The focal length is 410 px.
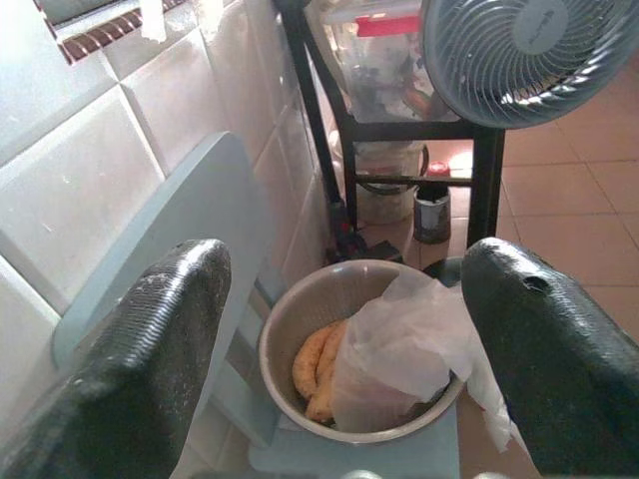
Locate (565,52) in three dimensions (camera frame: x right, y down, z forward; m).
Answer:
(0.281, -0.214, 0.470)

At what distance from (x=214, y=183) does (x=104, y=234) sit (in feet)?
0.507

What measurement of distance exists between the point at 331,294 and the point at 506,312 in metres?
0.596

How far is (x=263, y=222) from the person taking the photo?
63.4 centimetres

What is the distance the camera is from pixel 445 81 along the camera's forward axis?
49.8cm

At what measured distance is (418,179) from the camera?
3.310 ft

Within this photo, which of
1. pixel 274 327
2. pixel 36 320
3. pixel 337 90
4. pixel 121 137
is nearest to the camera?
pixel 36 320

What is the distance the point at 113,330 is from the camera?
0.203ft

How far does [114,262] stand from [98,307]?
4.6 cm

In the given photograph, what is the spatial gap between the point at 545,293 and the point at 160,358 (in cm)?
6.4

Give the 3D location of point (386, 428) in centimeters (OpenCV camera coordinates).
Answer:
(7.9, 23.4, 49.9)

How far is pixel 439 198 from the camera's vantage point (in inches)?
41.89

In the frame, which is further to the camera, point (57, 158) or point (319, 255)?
point (319, 255)

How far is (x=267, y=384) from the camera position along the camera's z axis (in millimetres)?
518

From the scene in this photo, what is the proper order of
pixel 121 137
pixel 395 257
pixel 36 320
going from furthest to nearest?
1. pixel 395 257
2. pixel 121 137
3. pixel 36 320

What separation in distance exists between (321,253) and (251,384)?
0.516 metres

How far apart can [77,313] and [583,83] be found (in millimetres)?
584

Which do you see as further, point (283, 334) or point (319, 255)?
point (319, 255)

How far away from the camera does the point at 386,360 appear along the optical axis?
500 millimetres

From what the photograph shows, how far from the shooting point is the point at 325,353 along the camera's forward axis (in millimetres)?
633

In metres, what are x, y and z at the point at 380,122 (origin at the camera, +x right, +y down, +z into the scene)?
(0.126, -0.247, 0.877)

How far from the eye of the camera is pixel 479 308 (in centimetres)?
9.3

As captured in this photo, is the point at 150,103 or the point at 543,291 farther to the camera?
the point at 150,103
